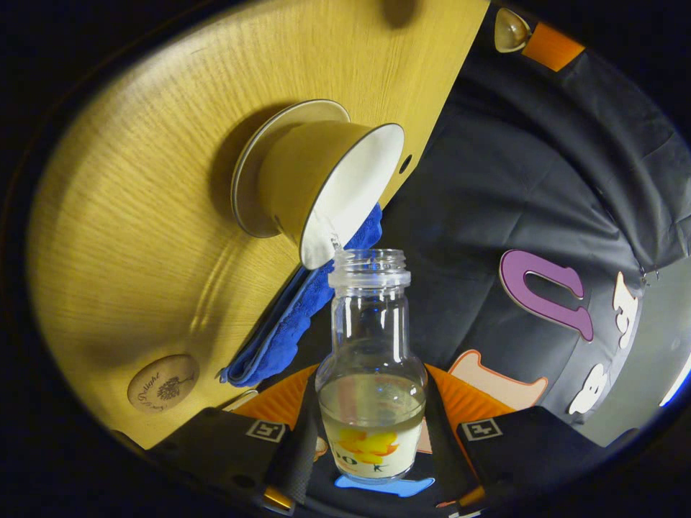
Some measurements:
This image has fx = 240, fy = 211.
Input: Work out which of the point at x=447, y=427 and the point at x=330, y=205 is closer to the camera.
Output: point at x=447, y=427
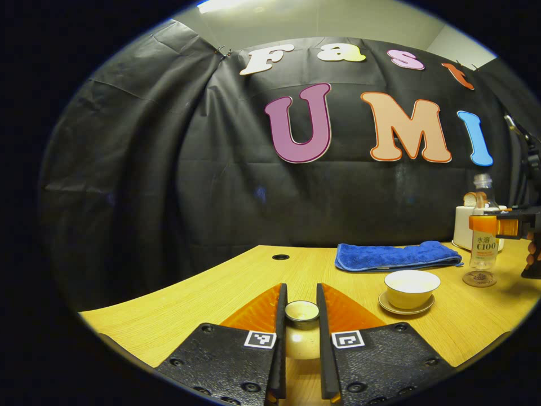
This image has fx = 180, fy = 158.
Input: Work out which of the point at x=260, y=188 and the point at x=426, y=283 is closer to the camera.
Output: point at x=426, y=283
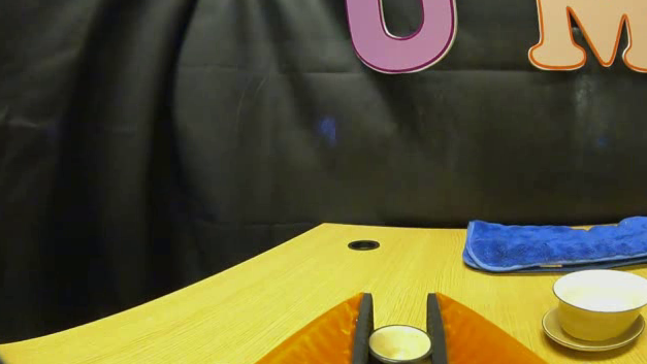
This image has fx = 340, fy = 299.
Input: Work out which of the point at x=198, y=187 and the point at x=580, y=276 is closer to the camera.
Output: point at x=580, y=276
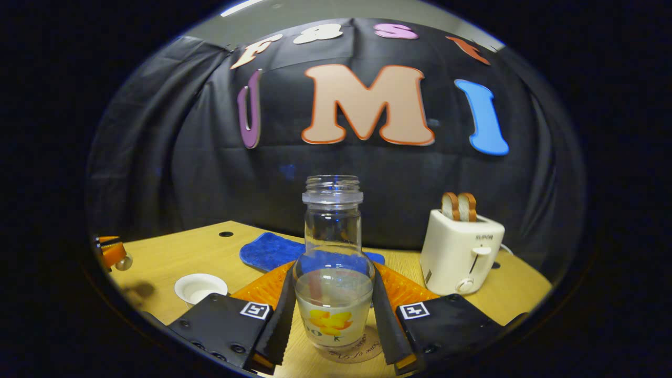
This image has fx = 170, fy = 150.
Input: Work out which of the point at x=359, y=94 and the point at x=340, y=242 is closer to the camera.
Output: point at x=340, y=242
